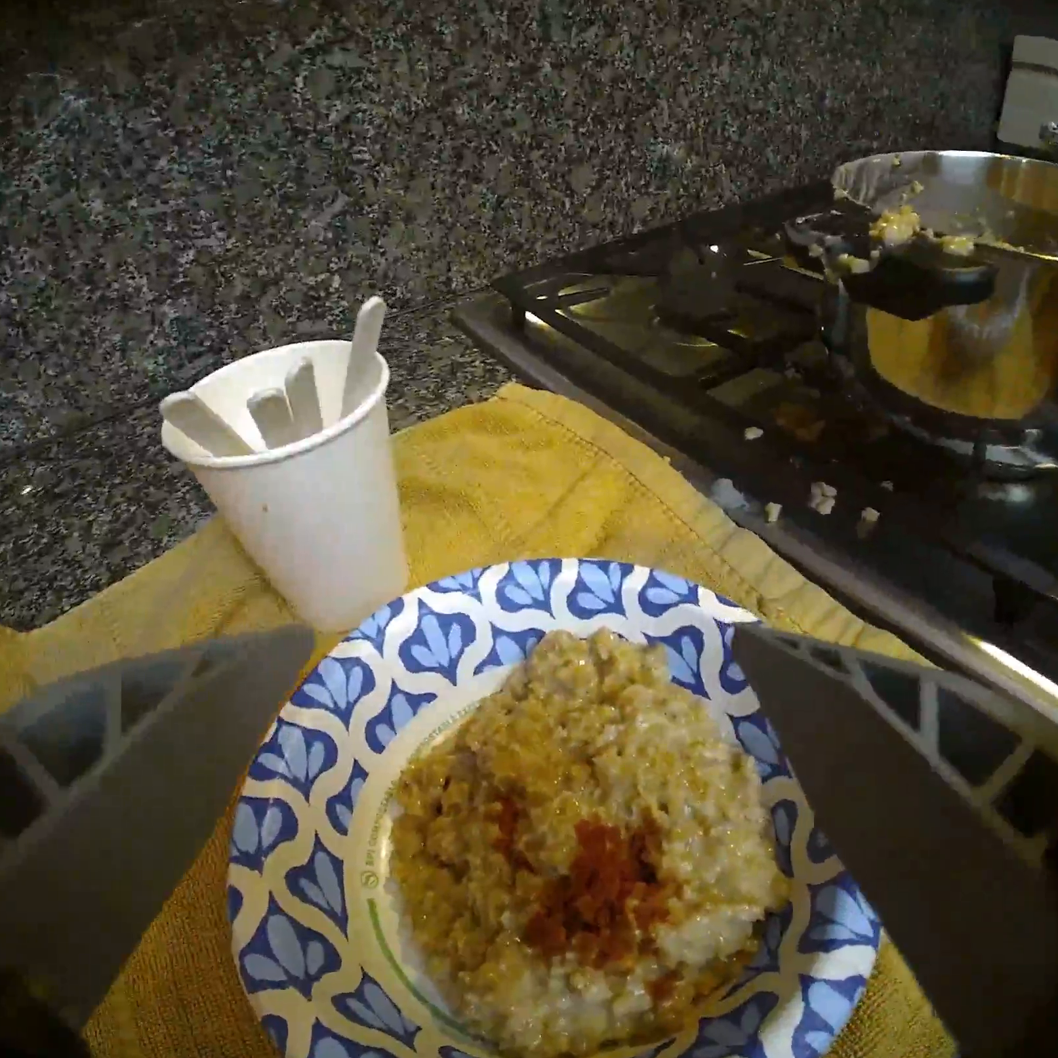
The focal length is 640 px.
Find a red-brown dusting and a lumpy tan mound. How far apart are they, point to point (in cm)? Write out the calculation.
Red-brown dusting: pixel (597, 872), depth ~ 16.3 cm
Lumpy tan mound: pixel (597, 808), depth ~ 18.0 cm
Gap across the image ~ 1.0 cm
Depth gap = 18.0 - 16.3 = 1.7 cm
Total distance = sqrt(gap across the image**2 + depth gap**2) = sqrt(1.0**2 + 1.7**2) = 2.0 cm
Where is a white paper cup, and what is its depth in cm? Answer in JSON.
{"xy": [308, 503], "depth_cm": 22.9}
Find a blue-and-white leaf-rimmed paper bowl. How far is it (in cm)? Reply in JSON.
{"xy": [319, 728], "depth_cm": 19.9}
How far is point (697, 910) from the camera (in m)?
0.154
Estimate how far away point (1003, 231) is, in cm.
35.3
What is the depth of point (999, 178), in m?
0.340
